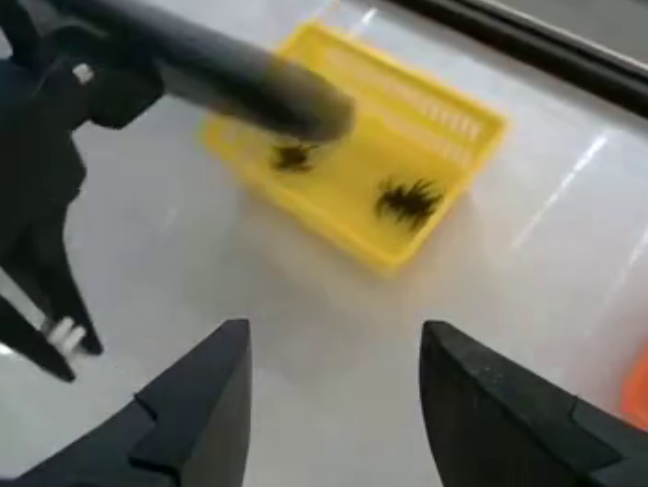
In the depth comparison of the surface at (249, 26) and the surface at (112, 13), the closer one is the surface at (112, 13).
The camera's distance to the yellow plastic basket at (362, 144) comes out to 41.1 centimetres.
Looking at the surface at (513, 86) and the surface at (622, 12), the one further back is the surface at (622, 12).
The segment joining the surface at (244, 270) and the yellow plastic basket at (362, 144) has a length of 11.7 centimetres.
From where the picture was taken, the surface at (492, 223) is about 38.3 centimetres away.
